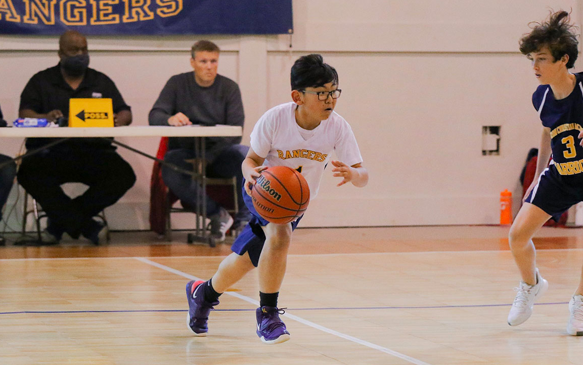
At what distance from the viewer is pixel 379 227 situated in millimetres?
15425

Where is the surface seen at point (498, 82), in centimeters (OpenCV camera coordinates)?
(212, -103, 1576)

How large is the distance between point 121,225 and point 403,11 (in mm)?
3515

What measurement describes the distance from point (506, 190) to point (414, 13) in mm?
2057

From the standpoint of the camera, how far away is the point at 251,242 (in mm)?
6565

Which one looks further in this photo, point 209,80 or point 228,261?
point 209,80

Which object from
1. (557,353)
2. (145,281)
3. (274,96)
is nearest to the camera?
(557,353)

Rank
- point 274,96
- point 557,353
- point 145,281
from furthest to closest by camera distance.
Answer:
point 274,96 → point 145,281 → point 557,353

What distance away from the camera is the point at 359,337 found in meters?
6.86

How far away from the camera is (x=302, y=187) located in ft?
20.1

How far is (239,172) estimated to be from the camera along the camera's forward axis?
1299 centimetres

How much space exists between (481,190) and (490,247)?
330 cm

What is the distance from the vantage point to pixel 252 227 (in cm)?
663

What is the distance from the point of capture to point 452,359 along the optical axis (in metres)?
6.11

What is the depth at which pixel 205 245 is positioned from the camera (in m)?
12.7

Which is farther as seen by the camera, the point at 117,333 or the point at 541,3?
the point at 541,3

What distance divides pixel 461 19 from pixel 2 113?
466cm

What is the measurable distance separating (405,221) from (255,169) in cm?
945

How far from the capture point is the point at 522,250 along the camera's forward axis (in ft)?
24.0

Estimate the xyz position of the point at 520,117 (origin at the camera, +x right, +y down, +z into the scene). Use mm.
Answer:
(2359, -673, 15880)

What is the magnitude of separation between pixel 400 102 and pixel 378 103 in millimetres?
243

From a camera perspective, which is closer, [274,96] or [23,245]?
[23,245]

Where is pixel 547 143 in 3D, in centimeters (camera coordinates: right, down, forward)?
(126, -19, 753)
